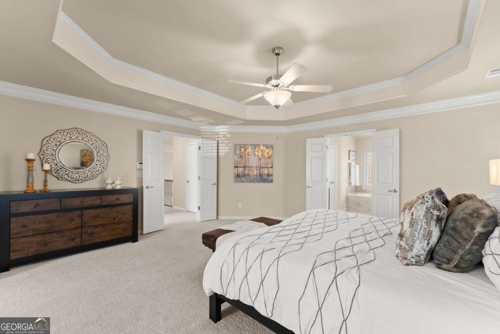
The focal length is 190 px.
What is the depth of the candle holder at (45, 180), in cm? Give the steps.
Edge pixels: (44, 170), (44, 192)
True size ≈ 30.1 cm
Size in pixels = 192 - 170 = 22 px
Distance = focal length · true size / size in pixels = 190 · 30.1 / 22 = 260.0 cm
